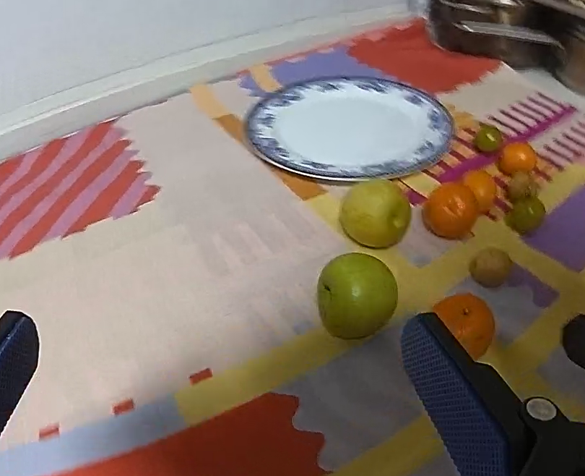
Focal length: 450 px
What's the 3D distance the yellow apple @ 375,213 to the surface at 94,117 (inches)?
15 inches.
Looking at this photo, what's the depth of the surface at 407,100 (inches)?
19 inches.
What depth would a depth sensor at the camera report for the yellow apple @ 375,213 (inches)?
12 inches.
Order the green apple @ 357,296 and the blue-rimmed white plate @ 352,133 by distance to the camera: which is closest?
The green apple.
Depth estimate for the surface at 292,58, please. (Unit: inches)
23 inches.
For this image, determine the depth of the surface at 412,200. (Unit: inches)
14 inches.
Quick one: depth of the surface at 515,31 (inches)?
20 inches.
